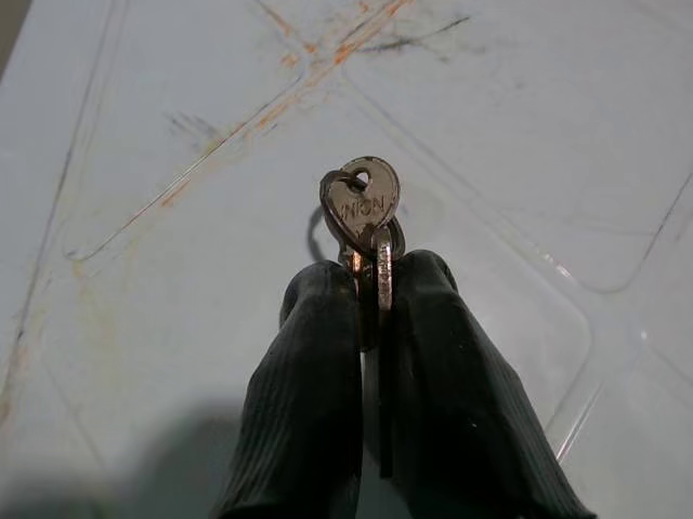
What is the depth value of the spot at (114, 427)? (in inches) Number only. 3.5
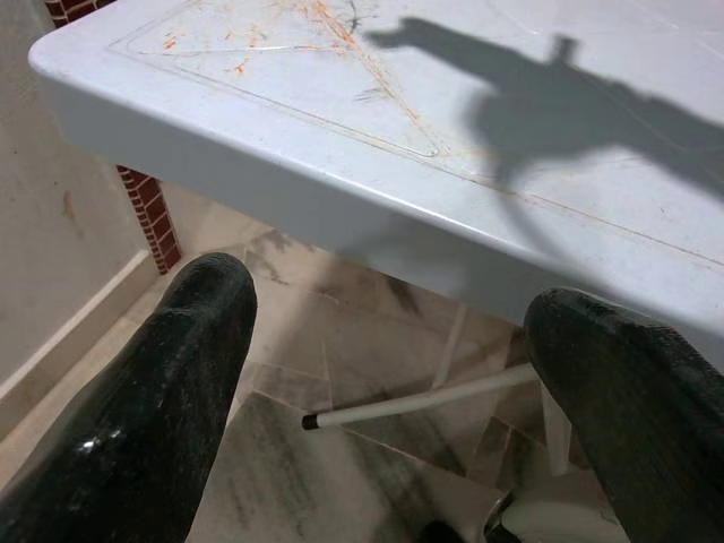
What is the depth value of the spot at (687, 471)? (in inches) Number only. 2.4
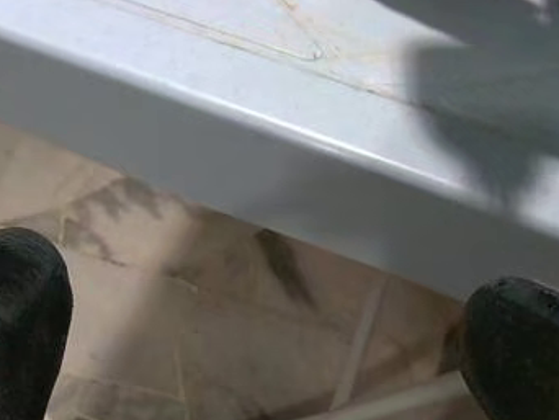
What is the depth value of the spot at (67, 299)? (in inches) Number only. 3.8
